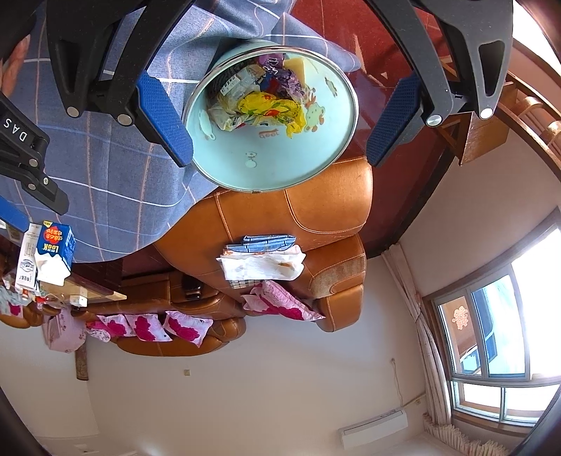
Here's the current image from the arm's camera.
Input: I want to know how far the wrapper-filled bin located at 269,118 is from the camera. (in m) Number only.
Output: 0.33
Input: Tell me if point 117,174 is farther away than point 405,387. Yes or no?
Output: No
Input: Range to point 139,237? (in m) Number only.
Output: 0.33
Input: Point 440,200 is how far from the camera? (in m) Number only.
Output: 1.43
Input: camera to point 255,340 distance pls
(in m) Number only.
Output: 2.30
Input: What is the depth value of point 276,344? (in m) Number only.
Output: 2.25
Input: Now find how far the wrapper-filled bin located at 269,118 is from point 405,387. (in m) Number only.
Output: 2.94
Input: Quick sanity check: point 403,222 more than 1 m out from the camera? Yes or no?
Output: Yes
